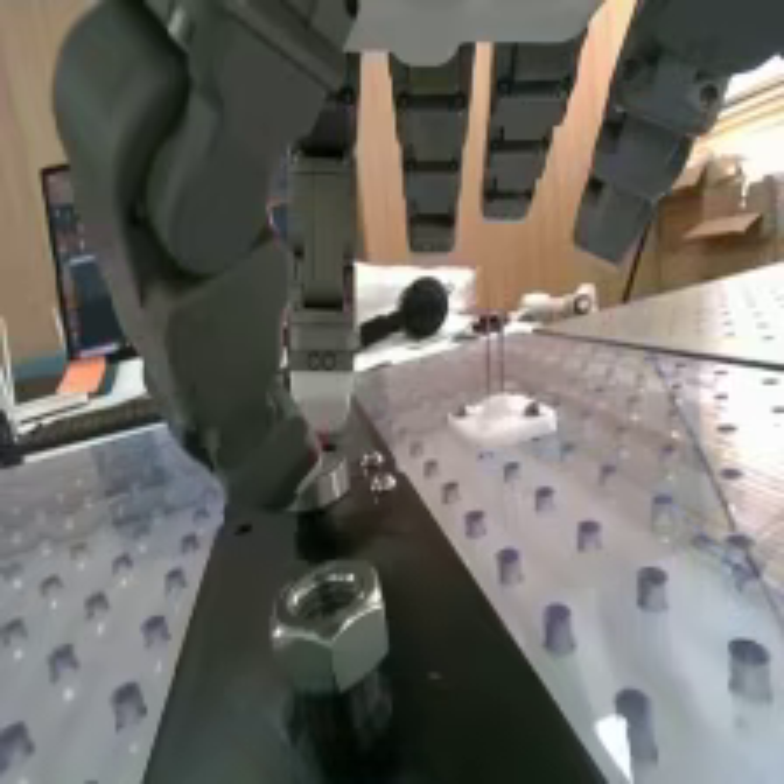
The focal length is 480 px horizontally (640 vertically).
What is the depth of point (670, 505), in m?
0.137
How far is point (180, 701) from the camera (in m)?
0.094
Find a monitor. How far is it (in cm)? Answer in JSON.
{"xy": [92, 323], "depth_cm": 97.5}
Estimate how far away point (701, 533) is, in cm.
12.2
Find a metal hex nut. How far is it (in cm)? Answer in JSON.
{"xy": [327, 624], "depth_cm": 7.5}
